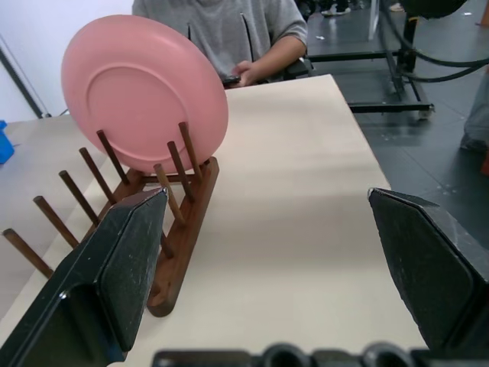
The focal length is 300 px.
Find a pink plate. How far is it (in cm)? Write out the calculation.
Pixel: (136, 79)
Endpoints: (67, 49), (222, 139)
Apparent size = sqrt((222 - 67)^2 + (139 - 49)^2) = 179 px
Real size ≈ 19.4 cm
Distance from the camera = focal length * real size / apparent size = 300 * 19.4 / 179 = 32.5 cm
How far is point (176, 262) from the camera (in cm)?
29.0
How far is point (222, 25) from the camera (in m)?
0.93
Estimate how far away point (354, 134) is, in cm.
42.7
